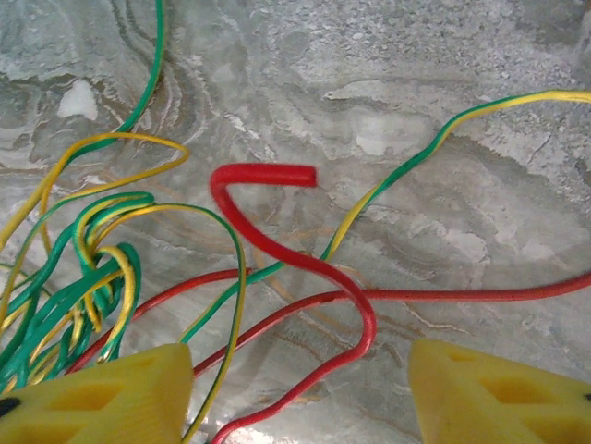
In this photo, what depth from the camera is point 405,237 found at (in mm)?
116

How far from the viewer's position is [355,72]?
4.95 inches

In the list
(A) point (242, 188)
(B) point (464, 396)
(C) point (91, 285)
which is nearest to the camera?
(B) point (464, 396)

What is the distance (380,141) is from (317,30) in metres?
0.049

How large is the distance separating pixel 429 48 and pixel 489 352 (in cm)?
9.9

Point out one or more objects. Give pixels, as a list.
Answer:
- cables (83,277)

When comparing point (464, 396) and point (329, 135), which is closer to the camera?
point (464, 396)

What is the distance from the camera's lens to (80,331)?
12.3 centimetres

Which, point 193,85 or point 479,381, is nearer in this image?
point 479,381

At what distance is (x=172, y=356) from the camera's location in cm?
8.3

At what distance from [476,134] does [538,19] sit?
0.134 feet

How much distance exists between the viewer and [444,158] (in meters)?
0.115

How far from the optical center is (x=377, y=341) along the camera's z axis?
11.4cm

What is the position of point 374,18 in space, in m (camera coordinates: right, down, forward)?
(0.027, -0.072, 0.126)

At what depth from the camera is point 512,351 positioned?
0.342ft

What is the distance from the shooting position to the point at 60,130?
156mm

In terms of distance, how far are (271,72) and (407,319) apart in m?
0.099

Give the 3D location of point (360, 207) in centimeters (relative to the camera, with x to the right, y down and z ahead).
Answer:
(2.0, -0.5, 11.5)
